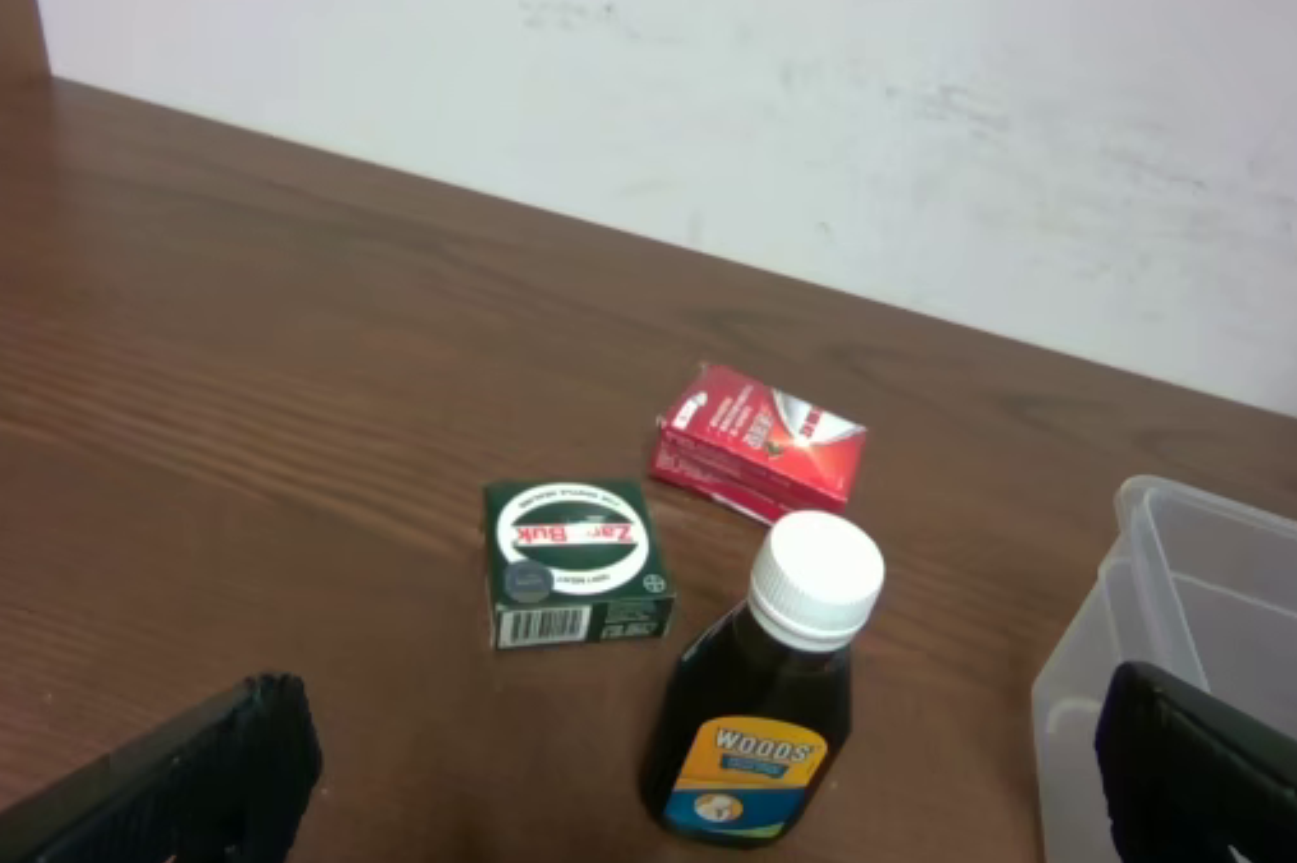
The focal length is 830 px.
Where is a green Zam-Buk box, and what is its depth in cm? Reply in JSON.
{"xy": [583, 591], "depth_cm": 28.6}
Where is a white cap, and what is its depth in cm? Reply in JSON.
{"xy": [820, 568], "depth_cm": 19.5}
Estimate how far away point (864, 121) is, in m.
0.528
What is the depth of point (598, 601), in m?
0.287
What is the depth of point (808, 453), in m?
0.368
